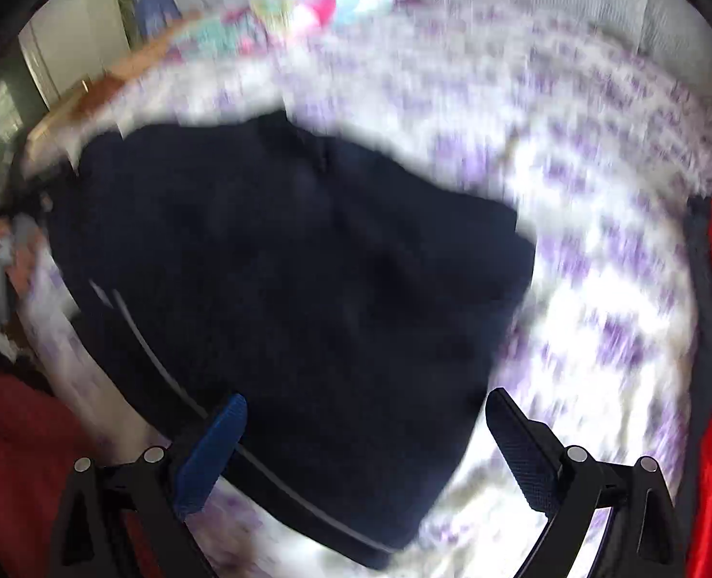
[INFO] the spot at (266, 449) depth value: 108 millimetres
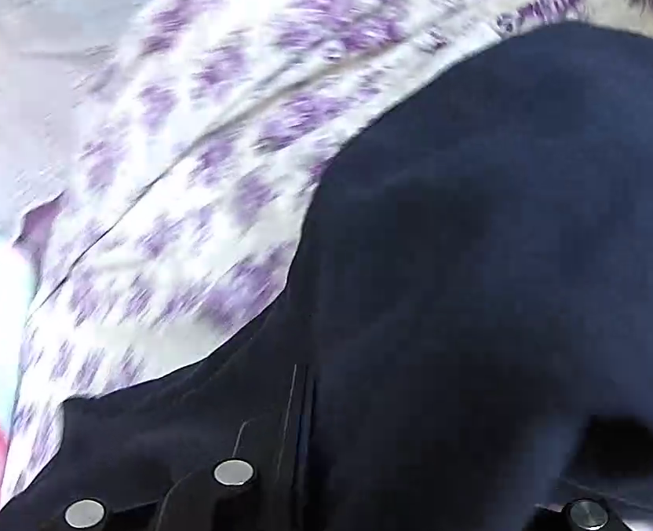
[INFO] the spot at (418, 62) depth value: 237 millimetres
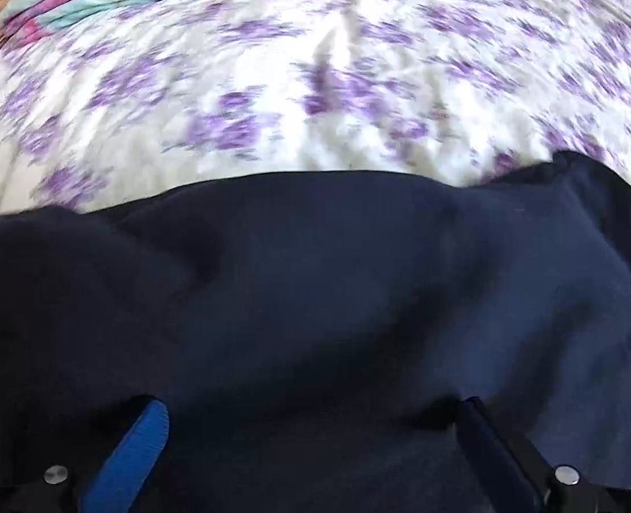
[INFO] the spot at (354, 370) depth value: 97 millimetres
